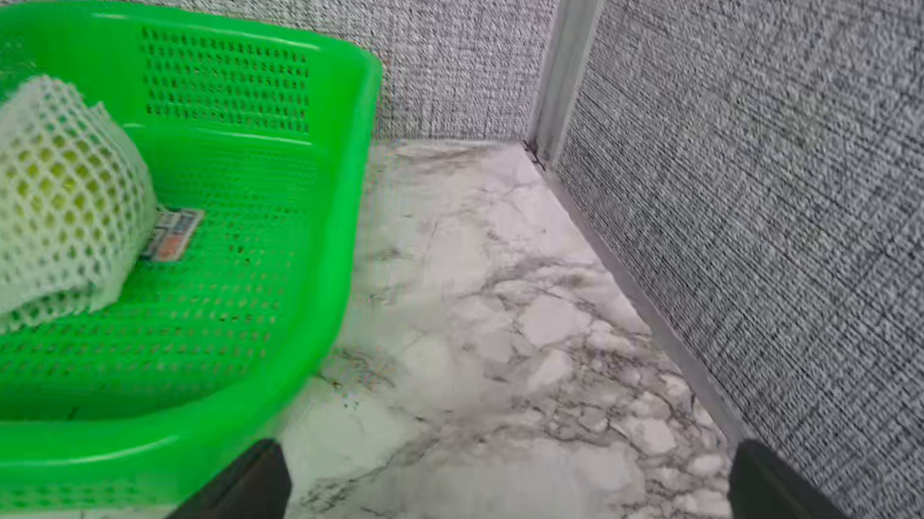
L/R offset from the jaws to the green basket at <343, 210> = Left: 9 cm
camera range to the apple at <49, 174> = 24 cm
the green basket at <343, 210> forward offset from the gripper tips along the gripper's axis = 14 cm
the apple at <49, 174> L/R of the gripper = Left
